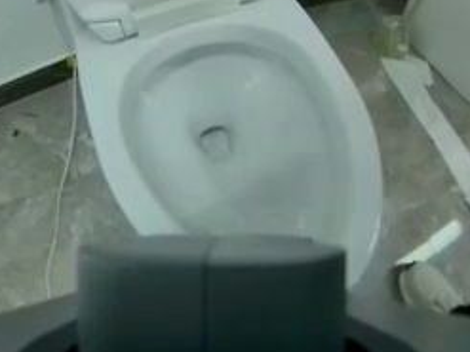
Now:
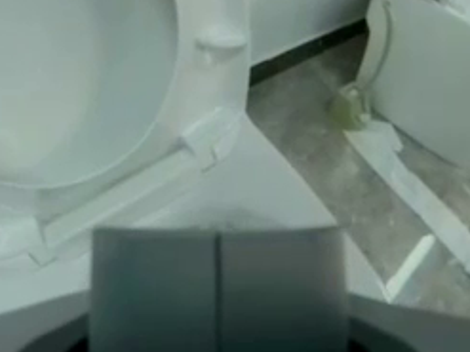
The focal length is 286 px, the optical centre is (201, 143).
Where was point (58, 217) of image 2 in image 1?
[140, 8]
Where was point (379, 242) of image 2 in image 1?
[388, 151]
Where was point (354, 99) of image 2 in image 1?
[395, 30]
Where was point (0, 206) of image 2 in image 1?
out of view
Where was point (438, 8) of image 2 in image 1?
out of view
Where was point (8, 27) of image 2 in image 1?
out of view
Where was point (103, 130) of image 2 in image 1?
out of view
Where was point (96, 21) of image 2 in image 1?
out of view
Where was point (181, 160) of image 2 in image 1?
out of view
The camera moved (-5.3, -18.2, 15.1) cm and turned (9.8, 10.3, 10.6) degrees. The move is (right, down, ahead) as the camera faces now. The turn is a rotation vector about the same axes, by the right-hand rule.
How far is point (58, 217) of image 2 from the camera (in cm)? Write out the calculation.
In image 1: (140, 8)
Lens distortion: too large to triangulate
Estimated depth ≈ 25.3 cm
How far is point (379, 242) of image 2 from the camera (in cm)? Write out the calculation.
In image 1: (388, 151)
Lens distortion: too large to triangulate
Estimated depth ≈ 61.7 cm
